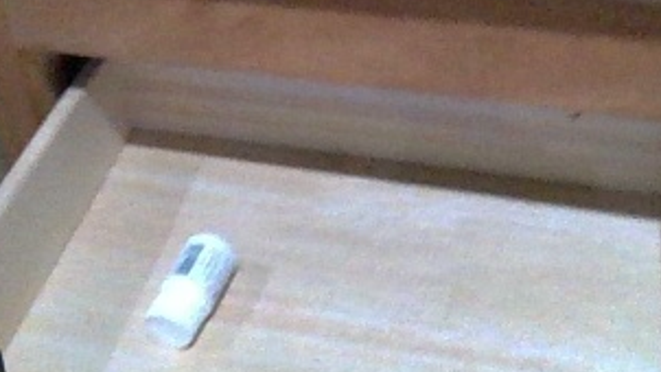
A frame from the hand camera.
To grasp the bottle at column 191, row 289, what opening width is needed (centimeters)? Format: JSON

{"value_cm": 2.9}

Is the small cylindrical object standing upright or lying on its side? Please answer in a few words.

Lying on its side.

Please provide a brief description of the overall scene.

The photo looks down into an open drawer made of light-coloured wood, set in a browner wooden piece of furniture. A small, roughly cylindrical white object with a dark patch rests on the drawer's floor towards the left. The rest of the visible drawer floor appears empty, and the image is somewhat blurry.

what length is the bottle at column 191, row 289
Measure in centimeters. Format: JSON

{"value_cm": 6.2}

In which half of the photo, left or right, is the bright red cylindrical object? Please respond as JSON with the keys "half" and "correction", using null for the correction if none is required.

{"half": "left", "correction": "The cylindrical object is white rather than bright red."}

